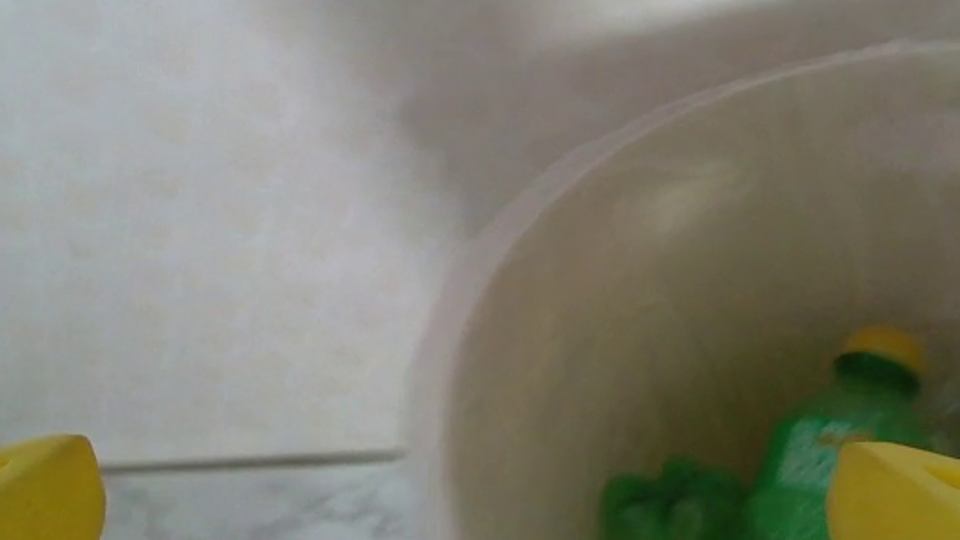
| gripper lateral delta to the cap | 173 mm to the right. |
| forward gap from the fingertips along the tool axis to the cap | 176 mm. |
